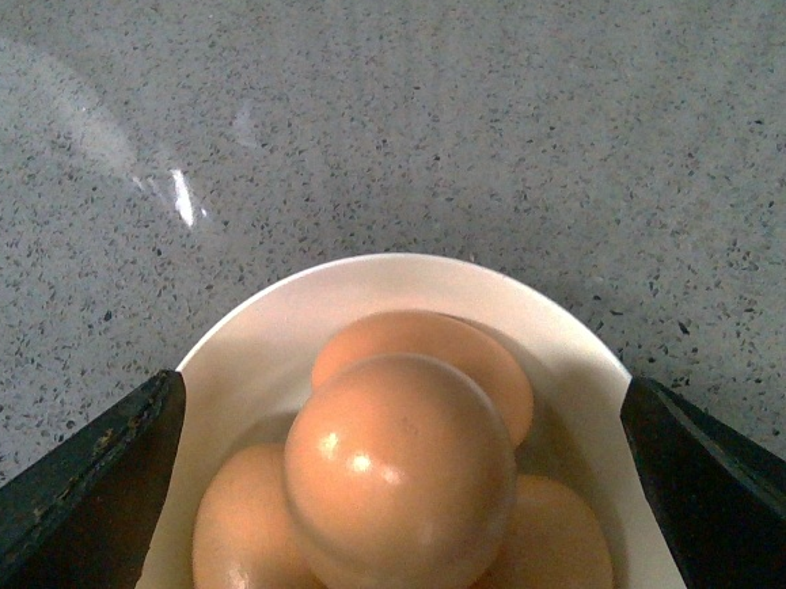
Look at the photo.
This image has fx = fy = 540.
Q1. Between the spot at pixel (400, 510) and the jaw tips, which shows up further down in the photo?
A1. The spot at pixel (400, 510).

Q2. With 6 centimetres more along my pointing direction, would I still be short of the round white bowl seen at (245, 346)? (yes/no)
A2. No.

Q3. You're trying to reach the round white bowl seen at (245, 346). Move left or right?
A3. Left.

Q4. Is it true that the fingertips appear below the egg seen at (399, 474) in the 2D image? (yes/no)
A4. No.

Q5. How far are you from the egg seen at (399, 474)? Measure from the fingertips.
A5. 1.9 centimetres.

